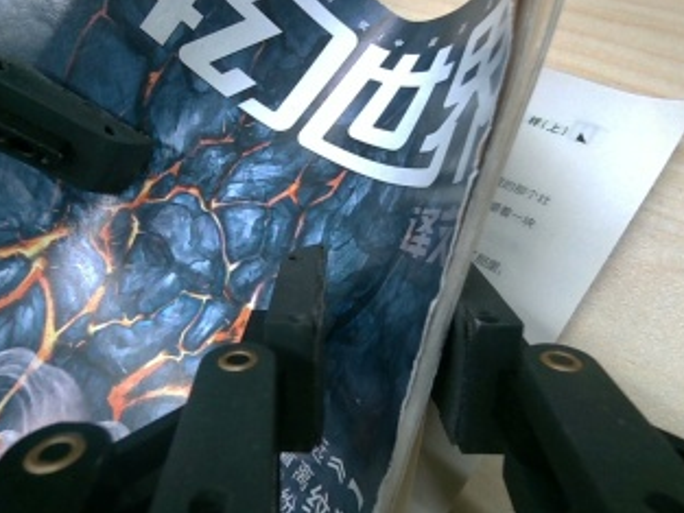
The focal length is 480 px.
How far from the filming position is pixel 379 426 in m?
0.082

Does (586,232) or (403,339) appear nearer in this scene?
(403,339)

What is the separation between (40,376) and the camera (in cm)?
12.4

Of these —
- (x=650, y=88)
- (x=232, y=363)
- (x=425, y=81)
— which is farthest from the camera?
(x=650, y=88)

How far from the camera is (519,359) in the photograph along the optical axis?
7.2 centimetres

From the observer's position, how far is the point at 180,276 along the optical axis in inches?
4.53

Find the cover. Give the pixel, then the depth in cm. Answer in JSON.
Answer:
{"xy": [197, 212], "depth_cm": 12.3}

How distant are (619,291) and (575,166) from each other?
0.116 ft

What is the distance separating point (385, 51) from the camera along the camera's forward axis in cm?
12.5

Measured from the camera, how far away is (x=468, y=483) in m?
0.103

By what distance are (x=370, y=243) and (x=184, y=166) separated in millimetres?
72

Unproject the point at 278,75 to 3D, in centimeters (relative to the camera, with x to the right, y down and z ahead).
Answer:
(-1.8, -5.3, 13.7)

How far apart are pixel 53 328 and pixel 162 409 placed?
0.204 feet

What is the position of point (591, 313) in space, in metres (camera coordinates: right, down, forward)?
(0.058, 0.013, 0.112)

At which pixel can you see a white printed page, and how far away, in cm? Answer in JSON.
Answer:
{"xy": [580, 212], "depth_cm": 12.2}

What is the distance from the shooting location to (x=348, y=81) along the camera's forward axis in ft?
0.413

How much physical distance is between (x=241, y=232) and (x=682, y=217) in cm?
10.6

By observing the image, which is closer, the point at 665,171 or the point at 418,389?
the point at 418,389

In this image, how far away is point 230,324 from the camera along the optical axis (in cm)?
10.2
